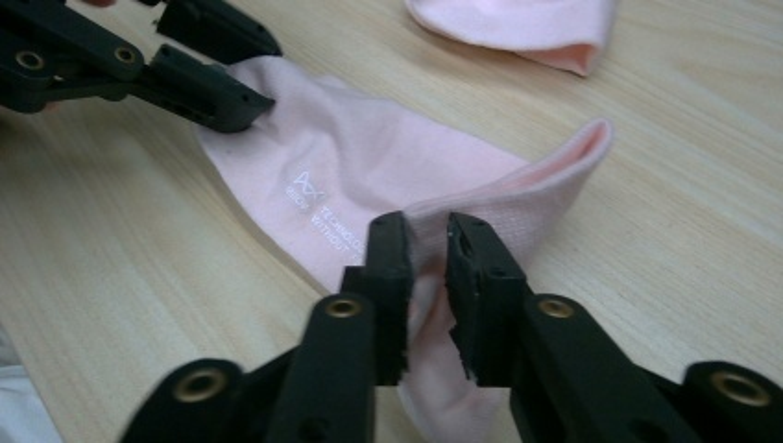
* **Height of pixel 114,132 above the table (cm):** 0.0
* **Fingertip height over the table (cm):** 2.1
